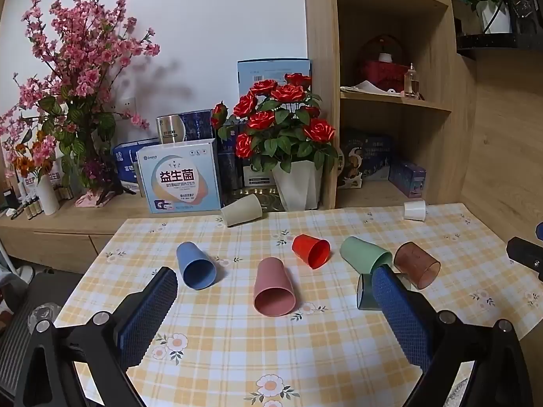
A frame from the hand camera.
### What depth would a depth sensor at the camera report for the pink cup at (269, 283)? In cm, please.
37.8 cm

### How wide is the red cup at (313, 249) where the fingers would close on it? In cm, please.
8.6 cm

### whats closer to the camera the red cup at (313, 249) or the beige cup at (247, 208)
the red cup

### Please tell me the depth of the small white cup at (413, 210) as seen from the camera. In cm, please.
62.4 cm

